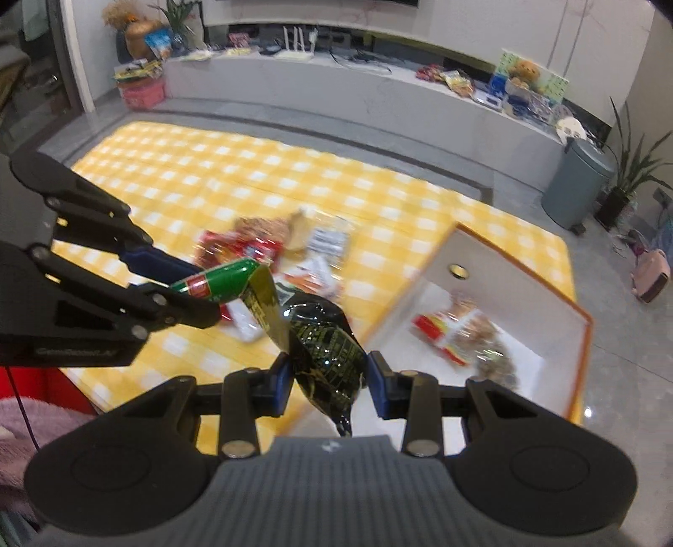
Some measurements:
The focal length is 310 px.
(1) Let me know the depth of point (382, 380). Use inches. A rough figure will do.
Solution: Approx. 4 inches
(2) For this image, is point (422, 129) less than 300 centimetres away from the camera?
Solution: Yes
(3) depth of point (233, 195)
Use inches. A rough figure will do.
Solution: Approx. 20 inches
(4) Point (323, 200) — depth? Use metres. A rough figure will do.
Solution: Approx. 0.51 metres
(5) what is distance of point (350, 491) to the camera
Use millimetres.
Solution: Approx. 43 millimetres
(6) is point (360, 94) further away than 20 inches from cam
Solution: Yes
